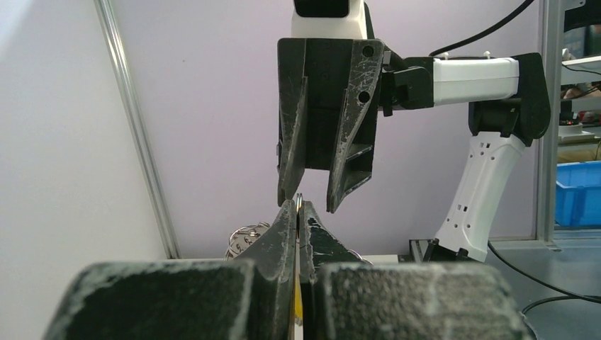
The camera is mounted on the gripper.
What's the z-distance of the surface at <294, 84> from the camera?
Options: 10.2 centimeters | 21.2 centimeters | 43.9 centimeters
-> 21.2 centimeters
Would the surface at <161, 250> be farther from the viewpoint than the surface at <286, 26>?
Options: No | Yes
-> Yes
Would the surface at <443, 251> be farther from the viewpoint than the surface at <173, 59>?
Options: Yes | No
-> No
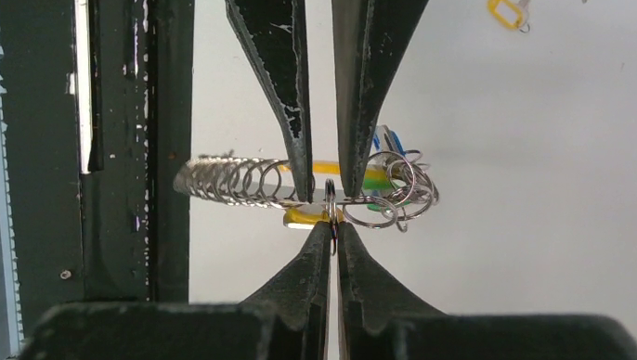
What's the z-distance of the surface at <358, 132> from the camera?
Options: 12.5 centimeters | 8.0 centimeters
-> 12.5 centimeters
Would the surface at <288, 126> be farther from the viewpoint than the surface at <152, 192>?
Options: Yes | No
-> No
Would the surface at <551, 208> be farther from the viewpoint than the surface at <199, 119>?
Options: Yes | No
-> Yes
